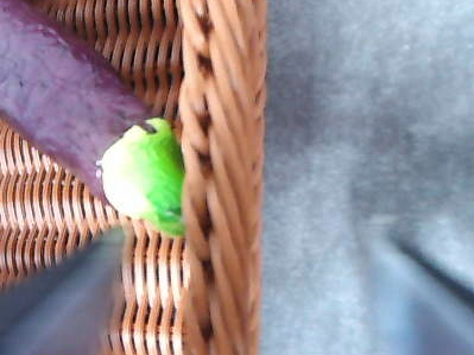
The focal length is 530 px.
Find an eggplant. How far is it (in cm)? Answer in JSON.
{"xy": [10, 76], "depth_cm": 16.2}
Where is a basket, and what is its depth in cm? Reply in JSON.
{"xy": [222, 88], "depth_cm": 10.8}
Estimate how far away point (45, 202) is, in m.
0.211
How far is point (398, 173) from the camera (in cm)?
15.6
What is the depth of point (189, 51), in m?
0.111
